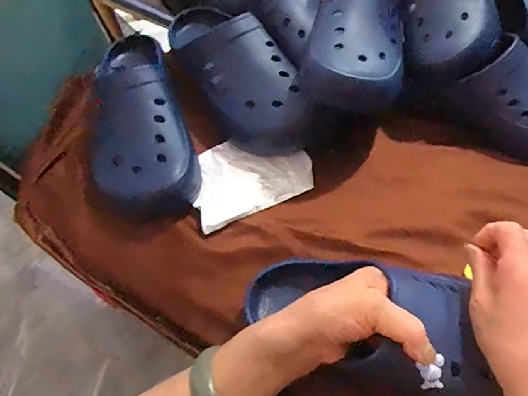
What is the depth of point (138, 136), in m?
0.443
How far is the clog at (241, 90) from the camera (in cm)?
53.0
